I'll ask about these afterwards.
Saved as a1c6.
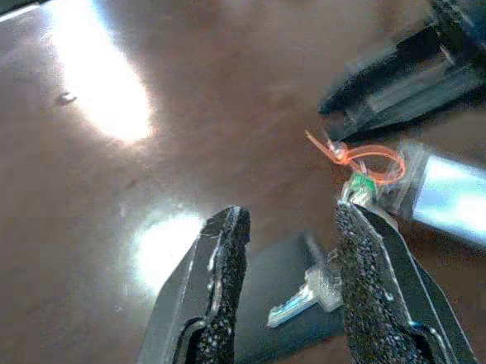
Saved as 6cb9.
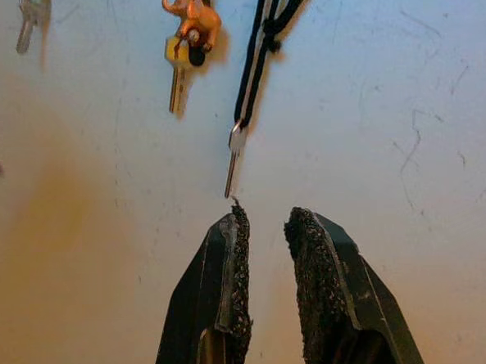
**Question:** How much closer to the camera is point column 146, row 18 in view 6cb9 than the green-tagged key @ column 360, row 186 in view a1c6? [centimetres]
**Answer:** 3.6 centimeters

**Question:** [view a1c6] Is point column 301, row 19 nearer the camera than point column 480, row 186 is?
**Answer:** no

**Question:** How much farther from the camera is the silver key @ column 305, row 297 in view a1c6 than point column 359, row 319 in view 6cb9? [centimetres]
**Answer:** 12.9 centimeters

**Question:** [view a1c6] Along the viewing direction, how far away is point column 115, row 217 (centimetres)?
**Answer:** roughly 26.9 centimeters

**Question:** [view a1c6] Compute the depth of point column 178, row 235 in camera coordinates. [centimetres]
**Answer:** roughly 24.6 centimeters

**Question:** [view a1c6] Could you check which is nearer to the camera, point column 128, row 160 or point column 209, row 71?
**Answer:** point column 128, row 160

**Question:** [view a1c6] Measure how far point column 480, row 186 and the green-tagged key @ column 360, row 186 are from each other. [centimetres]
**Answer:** roughly 7.3 centimeters

